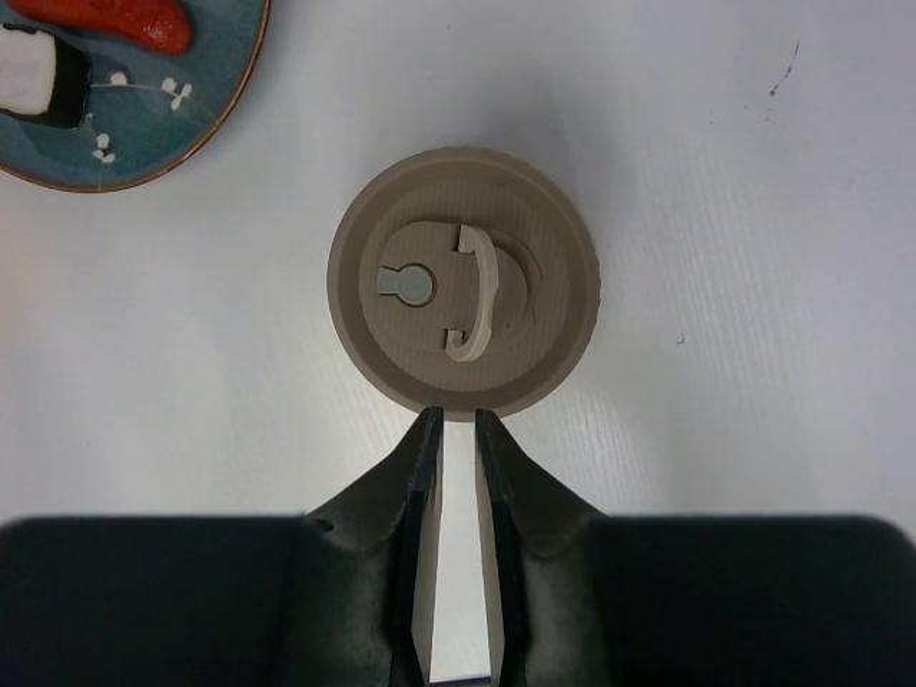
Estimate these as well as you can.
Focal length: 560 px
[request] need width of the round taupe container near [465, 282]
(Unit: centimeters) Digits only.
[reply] 11.3
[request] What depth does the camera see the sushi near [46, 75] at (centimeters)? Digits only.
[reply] 26.5
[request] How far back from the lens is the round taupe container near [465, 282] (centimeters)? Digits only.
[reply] 23.1
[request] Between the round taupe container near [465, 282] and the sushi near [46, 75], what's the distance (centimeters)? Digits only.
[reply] 22.8
